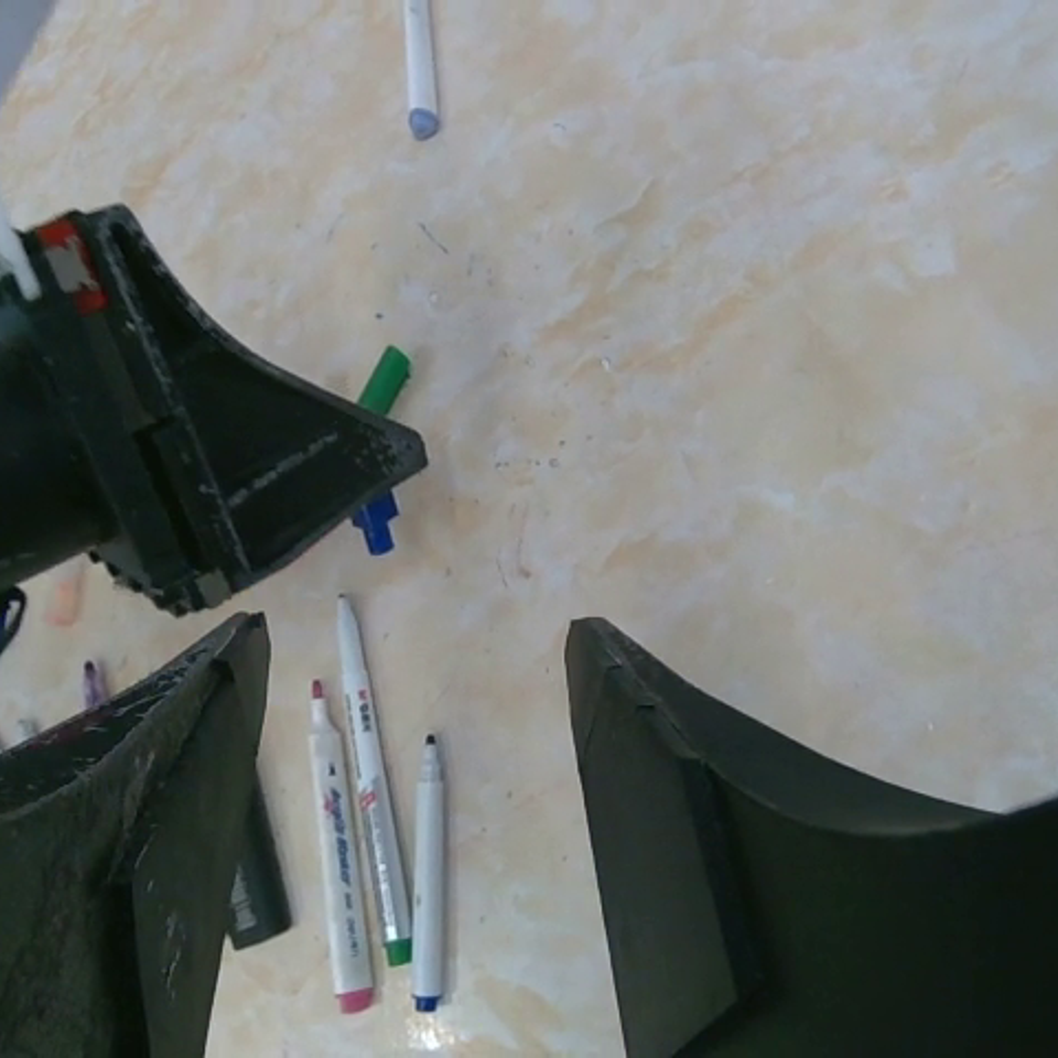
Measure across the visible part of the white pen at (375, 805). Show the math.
Actual size: about 12.8 cm
Endpoints: (341, 598), (402, 963)
Apparent size = sqrt((402 - 341)^2 + (963 - 598)^2) = 370 px
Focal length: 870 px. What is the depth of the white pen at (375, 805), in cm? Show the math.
Depth = focal length * actual size / apparent size = 870 * 12.8 / 370 = 30.1 cm
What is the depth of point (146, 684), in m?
0.12
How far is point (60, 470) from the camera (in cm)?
19.8
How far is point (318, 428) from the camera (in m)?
0.25
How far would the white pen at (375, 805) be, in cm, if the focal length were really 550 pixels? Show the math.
Depth = focal length * actual size / apparent size = 550 * 12.8 / 370 = 19.0 cm
